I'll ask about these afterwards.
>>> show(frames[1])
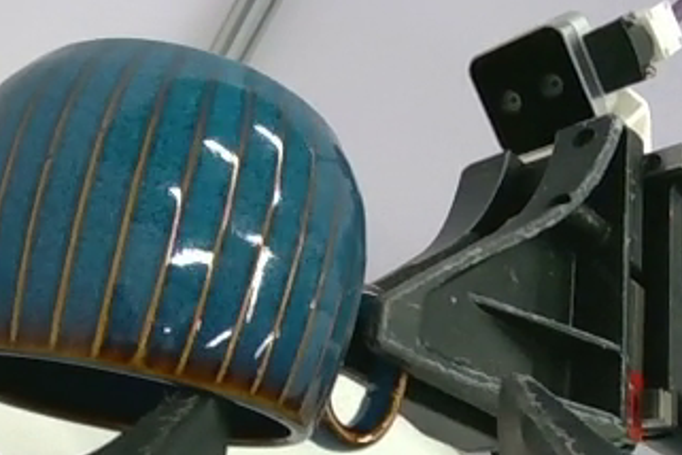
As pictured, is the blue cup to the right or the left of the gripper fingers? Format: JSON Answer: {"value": "left"}
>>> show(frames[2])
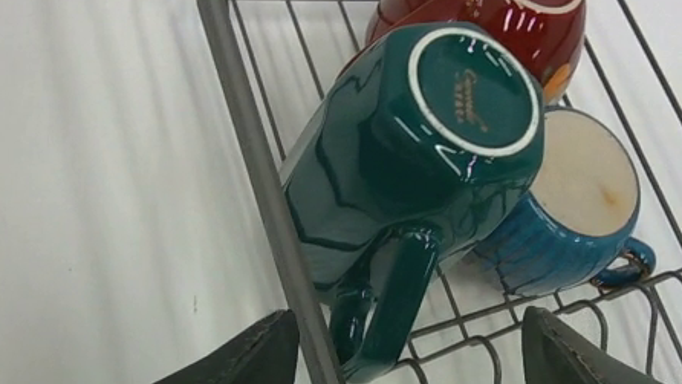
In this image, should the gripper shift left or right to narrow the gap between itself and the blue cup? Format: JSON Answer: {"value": "right"}
